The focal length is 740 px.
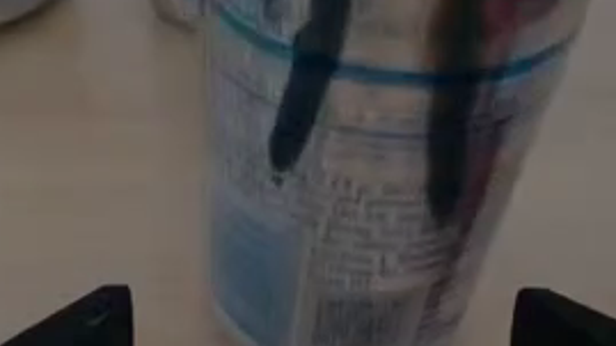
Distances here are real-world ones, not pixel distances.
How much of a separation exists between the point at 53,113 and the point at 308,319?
10.4cm

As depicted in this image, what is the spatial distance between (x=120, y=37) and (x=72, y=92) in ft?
0.086

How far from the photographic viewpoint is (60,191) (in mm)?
171

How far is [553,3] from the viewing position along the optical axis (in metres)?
0.079

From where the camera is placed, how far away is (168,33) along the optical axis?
0.709 ft

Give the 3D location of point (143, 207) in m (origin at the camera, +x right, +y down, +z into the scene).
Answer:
(-0.038, 0.008, 0.170)

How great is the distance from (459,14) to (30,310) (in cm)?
11.1

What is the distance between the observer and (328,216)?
4.01 inches

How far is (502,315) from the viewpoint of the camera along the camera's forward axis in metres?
0.157

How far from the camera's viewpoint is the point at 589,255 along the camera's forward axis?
17.0 cm

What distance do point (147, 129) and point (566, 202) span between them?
4.11 inches

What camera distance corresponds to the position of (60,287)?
0.153m

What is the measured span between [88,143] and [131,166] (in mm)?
14

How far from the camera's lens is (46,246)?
0.525ft

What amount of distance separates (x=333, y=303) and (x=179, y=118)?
0.300 feet

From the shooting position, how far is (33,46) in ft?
0.679

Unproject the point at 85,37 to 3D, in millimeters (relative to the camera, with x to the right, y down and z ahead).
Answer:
(-64, -39, 211)

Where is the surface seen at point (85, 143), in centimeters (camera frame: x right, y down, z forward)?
(-5.6, -0.7, 18.3)
